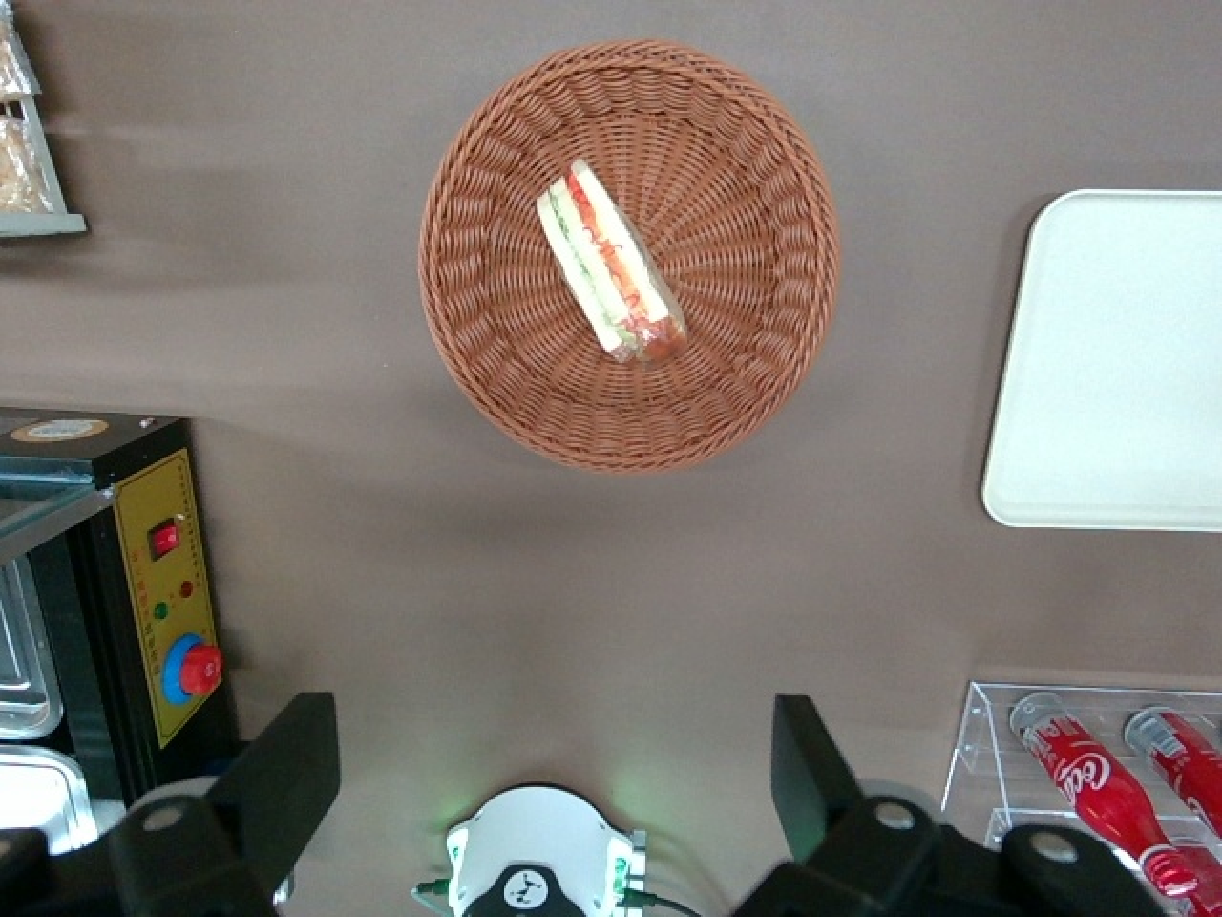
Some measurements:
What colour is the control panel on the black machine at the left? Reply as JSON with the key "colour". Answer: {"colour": "yellow"}
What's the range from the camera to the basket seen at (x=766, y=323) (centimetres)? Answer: I'd say 55.6 centimetres.
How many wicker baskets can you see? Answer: One
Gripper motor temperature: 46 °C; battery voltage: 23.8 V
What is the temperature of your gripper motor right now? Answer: 46 °C
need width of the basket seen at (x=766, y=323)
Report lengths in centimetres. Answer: About 29.0 centimetres.
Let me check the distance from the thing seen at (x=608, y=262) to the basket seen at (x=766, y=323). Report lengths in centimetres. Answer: About 14.6 centimetres.
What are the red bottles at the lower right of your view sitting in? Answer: A clear plastic container
